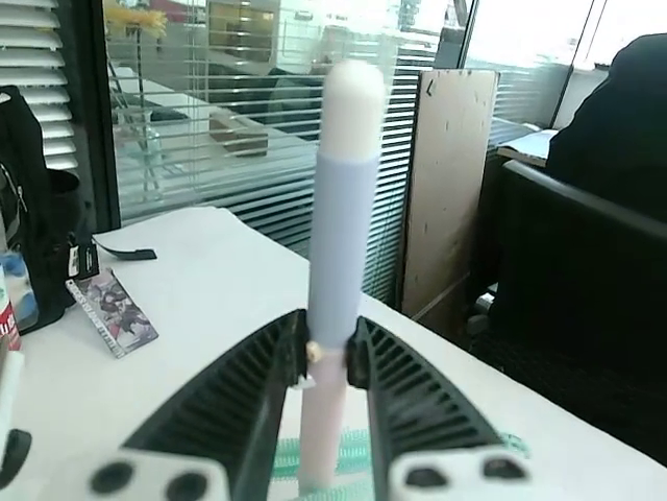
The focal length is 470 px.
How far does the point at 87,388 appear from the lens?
45.1 cm

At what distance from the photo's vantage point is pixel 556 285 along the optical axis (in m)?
0.707

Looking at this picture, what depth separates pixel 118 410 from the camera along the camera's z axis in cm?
43.2

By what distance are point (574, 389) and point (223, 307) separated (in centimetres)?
54.3

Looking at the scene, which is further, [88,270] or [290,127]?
[290,127]

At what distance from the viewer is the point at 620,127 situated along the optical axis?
77.2 centimetres

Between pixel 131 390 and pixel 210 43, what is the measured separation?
60.8 centimetres

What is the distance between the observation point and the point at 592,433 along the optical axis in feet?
1.573

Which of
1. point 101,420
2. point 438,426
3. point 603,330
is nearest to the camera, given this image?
point 438,426

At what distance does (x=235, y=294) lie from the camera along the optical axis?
0.628 m

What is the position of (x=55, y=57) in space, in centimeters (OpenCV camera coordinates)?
(-38.2, -25.6, 62.4)

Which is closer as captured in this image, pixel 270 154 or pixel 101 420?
pixel 101 420

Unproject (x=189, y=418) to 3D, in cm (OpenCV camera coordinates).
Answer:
(-2.8, 3.0, 8.5)

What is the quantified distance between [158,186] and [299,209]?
387 millimetres

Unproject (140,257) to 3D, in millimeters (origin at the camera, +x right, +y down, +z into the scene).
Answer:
(-289, 9, 672)

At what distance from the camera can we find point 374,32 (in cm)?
113.8

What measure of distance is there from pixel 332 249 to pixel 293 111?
3.193 feet

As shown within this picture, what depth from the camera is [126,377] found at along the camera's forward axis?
0.471m

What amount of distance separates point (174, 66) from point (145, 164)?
16.9cm

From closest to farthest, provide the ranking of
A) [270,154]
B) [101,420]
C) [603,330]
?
[101,420] → [603,330] → [270,154]

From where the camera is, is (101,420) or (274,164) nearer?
(101,420)

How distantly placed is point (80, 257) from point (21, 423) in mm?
181

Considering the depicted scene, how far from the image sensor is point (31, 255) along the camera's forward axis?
0.471 metres
